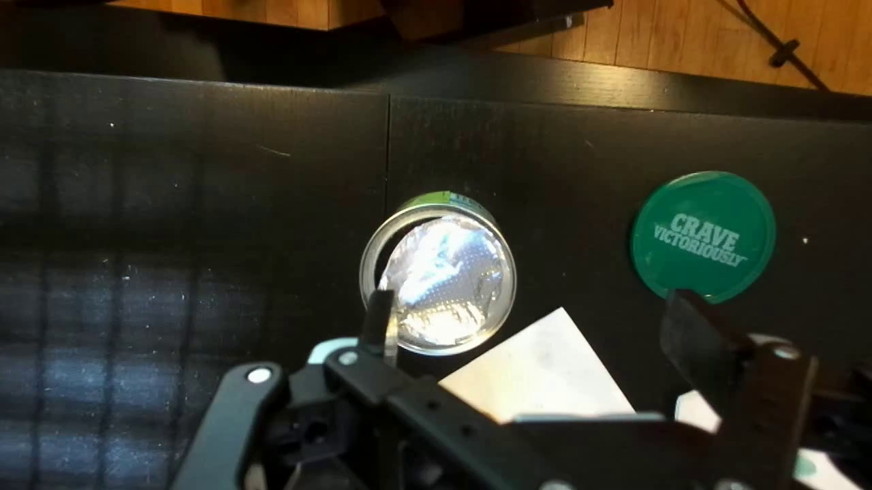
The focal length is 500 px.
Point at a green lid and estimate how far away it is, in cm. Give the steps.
Position in the image: (704, 230)
Endpoints: (634, 226), (773, 244)
Size in the image = √((773 − 634)² + (244 − 226)²) = 140 px
Real size ≈ 8.7 cm
Distance from the camera = focal length × real size / size in the image = 500 × 8.7 / 140 = 31.1 cm
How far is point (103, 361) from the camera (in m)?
0.362
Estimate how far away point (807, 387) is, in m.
0.099
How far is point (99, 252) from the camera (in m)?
0.344
